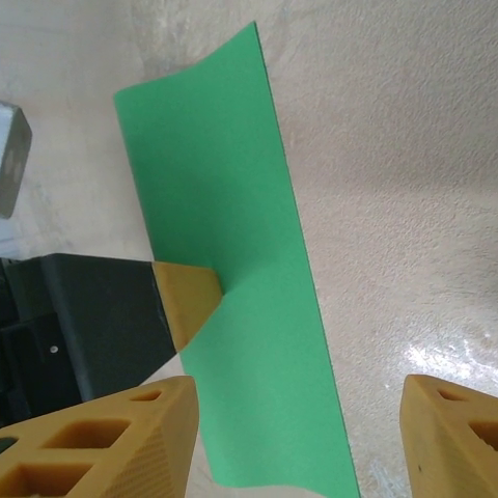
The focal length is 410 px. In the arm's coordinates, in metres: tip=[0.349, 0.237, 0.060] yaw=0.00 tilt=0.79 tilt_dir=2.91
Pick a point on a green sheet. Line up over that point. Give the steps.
Green sheet: at (199, 125)
Spot straight below the gripper: (411, 322)
Gap right in the picture ≈ -0.108 m
Gap up in the picture ≈ 0.059 m
Picture right, in the arm's axes = (cos(yaw), sin(yaw)) = (cos(0.00), sin(0.00)) = (1.000, 0.000)
Picture up, in the arm's axes = (-sin(yaw), cos(yaw)) = (0.000, 1.000)
Move = gap right × picture right + gap up × picture up = -0.108 × (1.000, 0.000) + 0.059 × (0.000, 1.000) = (-0.108, 0.059) m
Target = tip + move = (0.349, 0.237) + (-0.108, 0.059) = (0.241, 0.296) m
Length of the move = √((-0.108)² + 0.059²) = 0.123 m
Lined up already (within 0.02 m)? 0.123 ≥ 0.02, so no
